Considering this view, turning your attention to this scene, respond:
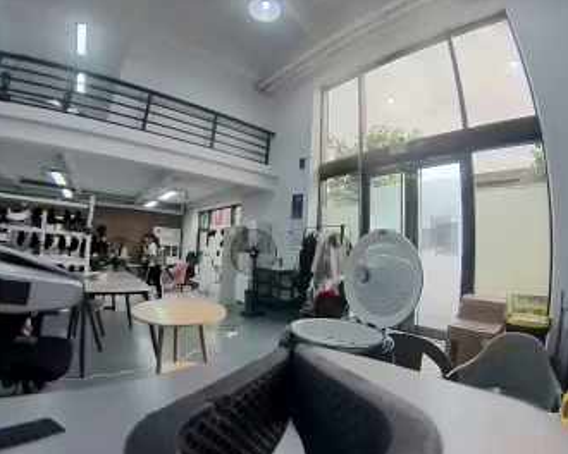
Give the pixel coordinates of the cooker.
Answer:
[336, 336]

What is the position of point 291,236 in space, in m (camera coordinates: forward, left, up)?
(6.442, -0.190, -0.237)

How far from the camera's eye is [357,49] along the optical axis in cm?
514.1

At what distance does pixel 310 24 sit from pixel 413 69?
2.561 meters

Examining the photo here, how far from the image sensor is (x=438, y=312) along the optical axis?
3.756 m

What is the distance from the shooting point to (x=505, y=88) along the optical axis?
121.53 inches

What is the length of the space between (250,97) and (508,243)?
7057 millimetres

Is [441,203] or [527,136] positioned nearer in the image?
[527,136]

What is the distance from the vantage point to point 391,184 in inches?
186.05

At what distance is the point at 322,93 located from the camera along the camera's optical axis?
21.164 feet

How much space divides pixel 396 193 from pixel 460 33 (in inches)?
131.90

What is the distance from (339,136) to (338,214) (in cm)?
186.3

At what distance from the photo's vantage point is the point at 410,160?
4.353m

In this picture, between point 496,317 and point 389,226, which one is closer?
point 496,317

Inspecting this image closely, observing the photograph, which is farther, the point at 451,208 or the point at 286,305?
the point at 286,305

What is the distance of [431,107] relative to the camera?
13.618 ft

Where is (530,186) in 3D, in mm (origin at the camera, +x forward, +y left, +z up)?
(2814, -3442, 557)

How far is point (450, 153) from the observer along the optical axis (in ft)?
12.410
